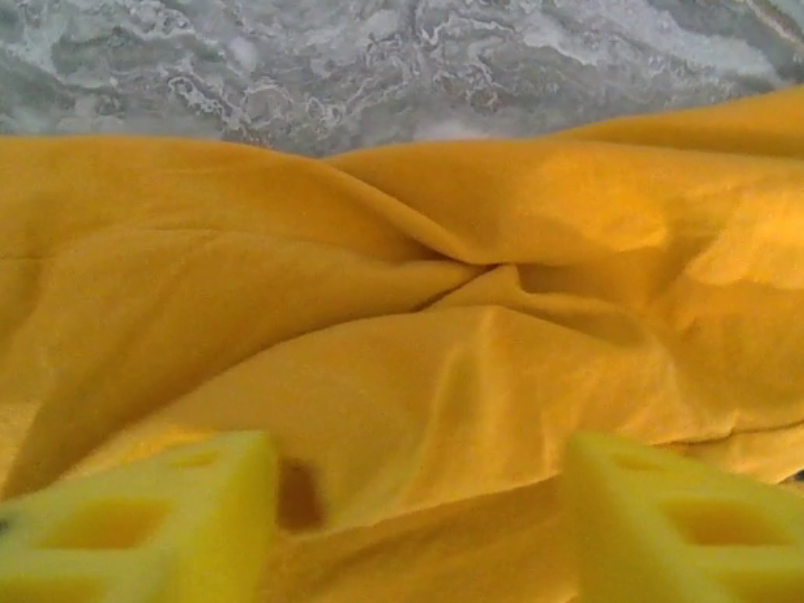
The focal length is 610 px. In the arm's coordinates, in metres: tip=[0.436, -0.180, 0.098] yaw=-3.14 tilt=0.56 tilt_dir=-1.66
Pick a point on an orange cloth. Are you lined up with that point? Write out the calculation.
Orange cloth: pixel (673, 279)
Going straight down, the gripper lands at: (408, 432)
Gap right in the picture ≈ 0.070 m
Gap up in the picture ≈ 0.030 m
Picture right, in the arm's axes = (cos(yaw), sin(yaw)) = (cos(-3.14), sin(-3.14)) = (-1.000, -0.002)
Picture up, in the arm's axes = (-sin(yaw), cos(yaw)) = (0.002, -1.000)
Move = gap right × picture right + gap up × picture up = 0.070 × (-1.000, -0.002) + 0.030 × (0.002, -1.000) = (-0.070, -0.030) m
Target = tip + move = (0.436, -0.180) + (-0.070, -0.030) = (0.366, -0.210) m
Distance to move = √((-0.070)² + (-0.030)²) = 0.076 m
Lined up (within 0.02 m)? 0.076 ≥ 0.02, so no
